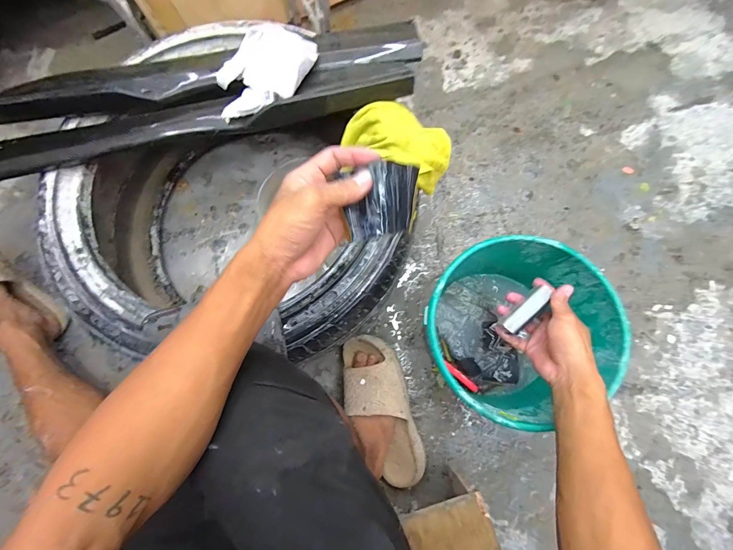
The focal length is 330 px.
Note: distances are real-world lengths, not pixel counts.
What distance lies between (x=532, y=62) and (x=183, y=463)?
1.153 metres

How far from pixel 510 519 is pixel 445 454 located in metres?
0.172

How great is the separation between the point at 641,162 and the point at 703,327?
417 mm

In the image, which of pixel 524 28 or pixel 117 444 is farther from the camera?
pixel 524 28

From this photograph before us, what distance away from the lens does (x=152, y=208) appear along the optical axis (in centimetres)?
82.5

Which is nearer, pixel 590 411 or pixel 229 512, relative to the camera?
pixel 229 512

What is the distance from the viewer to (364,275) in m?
0.513

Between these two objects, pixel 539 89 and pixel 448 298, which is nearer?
pixel 448 298

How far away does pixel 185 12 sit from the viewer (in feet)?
2.587

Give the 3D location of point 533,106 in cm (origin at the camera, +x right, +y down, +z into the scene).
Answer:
(44.5, -44.7, 87.1)

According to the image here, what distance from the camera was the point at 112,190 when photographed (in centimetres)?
76.1

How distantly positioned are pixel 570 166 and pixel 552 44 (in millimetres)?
390

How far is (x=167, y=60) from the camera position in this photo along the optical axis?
0.640 metres

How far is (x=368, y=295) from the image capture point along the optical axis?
518 millimetres

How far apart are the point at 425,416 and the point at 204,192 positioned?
775 mm

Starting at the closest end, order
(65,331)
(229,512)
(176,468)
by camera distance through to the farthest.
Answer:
1. (176,468)
2. (229,512)
3. (65,331)

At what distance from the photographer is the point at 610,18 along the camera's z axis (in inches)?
36.70

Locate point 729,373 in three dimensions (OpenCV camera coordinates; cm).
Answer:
(78.9, 21.4, 71.2)

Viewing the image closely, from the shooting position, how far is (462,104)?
87.5cm

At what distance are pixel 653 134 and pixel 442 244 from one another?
63.6cm

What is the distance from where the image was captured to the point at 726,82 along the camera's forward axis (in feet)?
2.928

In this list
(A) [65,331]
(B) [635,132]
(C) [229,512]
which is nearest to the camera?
(C) [229,512]

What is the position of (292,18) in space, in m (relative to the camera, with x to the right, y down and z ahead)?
(-0.206, -0.718, 0.917)
